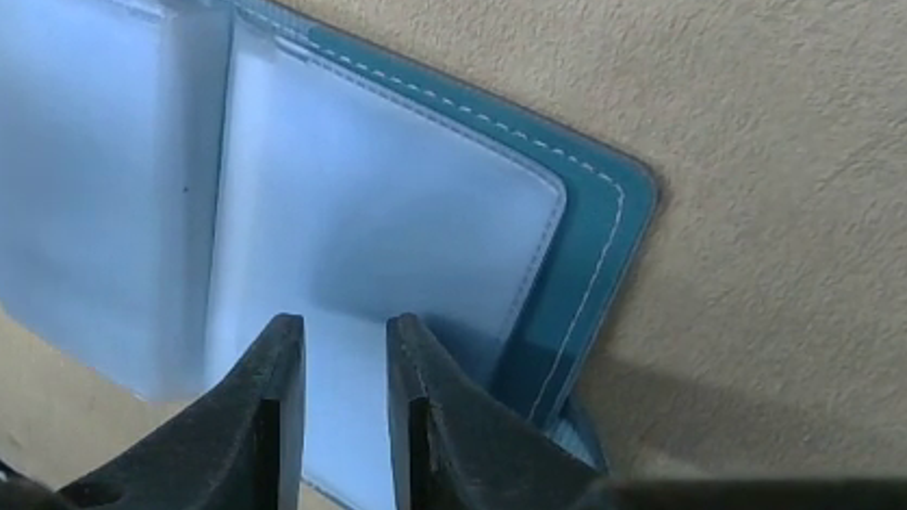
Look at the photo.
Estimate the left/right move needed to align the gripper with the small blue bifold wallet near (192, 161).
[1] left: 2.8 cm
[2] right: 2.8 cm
[1] left: 2.8 cm
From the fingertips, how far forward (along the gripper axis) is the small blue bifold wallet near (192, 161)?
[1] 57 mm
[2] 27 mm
[2] 27 mm
